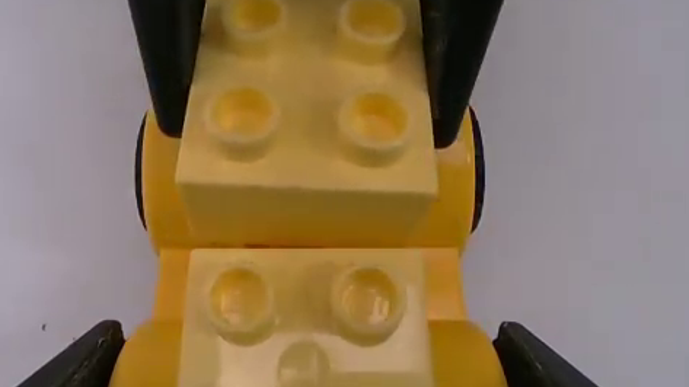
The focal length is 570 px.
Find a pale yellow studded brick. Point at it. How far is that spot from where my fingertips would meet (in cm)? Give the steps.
Where the fingertips would meet: at (303, 355), depth ≈ 9.5 cm
Pale yellow studded brick: at (303, 326), depth ≈ 7.4 cm
Ahead = object depth - fingertip depth = 7.4 - 9.5 = -2.1 cm
Right of the fingertips ≈ 0.0 cm
Down from the fingertips ≈ -1.1 cm
Total distance = sqrt(ahead^2 + right^2 + down^2) = sqrt((-2.1)^2 + 0.0^2 + (-1.1)^2) = 2.4 cm
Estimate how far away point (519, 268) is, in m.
0.113
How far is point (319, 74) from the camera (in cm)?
7.9
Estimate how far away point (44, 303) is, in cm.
11.3
